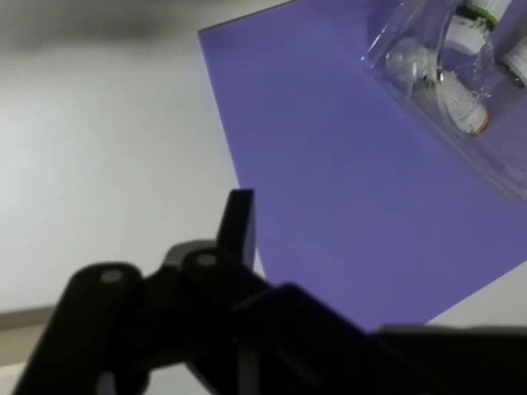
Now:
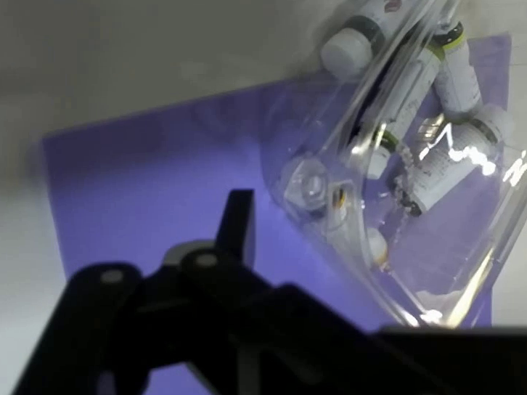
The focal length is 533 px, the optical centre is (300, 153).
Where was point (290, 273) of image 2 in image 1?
[399, 138]
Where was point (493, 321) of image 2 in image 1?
out of view
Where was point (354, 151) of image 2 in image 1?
[453, 31]
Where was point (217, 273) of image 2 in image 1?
on the gripper
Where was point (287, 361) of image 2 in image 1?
on the gripper
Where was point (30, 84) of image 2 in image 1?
out of view
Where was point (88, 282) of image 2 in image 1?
on the gripper
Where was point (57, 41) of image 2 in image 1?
out of view
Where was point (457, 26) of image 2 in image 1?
out of view
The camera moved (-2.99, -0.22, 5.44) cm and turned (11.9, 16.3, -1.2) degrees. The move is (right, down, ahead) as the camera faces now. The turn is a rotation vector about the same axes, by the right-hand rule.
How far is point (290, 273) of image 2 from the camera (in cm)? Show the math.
In image 1: (399, 138)
Lens distortion: small
With the camera's turn undone = (399, 138) rotated by (-11.9, -16.3, 1.2) degrees = (245, 251)
Shift in x = 245 - 290 = -45 px
Pixels from centre = 245 - 300 = -55 px
Depth = (focal length * move right - pixels from centre * move ahead) / shift = (533 * (-2.99) - (-55) * 5.44) / (-45) = (-1593.67 - (-299.2)) / (-45) = -1294.47 / (-45) = 28.8 cm
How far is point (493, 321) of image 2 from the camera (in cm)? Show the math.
In image 1: out of view, so can't triangulate
Estimated depth ≈ 49.0 cm
